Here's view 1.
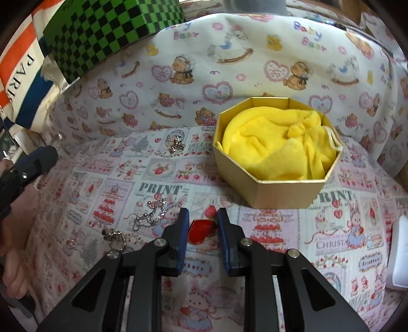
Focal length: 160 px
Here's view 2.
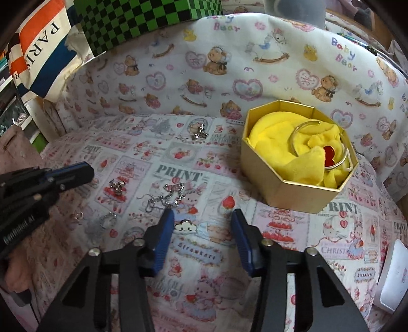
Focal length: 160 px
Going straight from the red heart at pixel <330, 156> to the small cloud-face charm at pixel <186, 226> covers 15 cm.
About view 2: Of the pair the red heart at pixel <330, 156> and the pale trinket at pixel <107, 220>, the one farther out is the pale trinket.
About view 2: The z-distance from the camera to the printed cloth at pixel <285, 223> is 11 cm.
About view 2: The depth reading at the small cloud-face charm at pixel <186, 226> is 13 cm.
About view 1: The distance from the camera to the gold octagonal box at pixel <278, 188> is 10 cm.
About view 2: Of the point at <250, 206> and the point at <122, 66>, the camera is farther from the point at <122, 66>.
